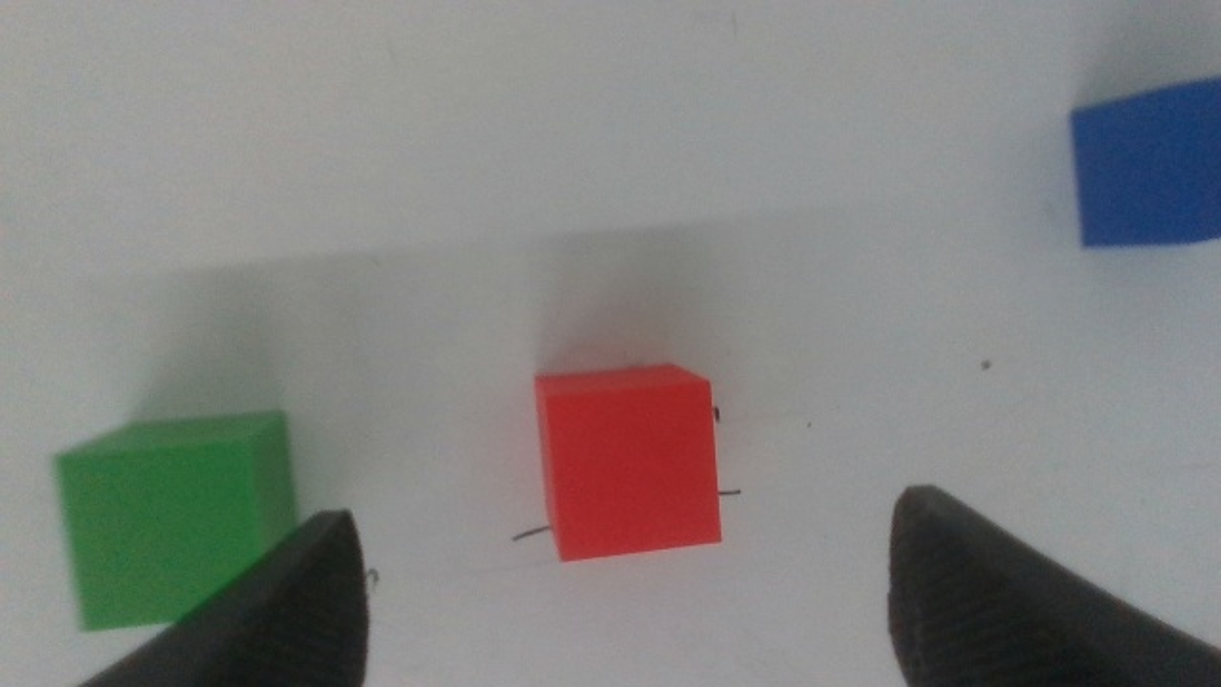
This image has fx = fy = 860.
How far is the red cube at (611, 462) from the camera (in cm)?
23.7
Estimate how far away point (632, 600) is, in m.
0.305
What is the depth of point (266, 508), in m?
0.244
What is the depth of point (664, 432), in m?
0.240
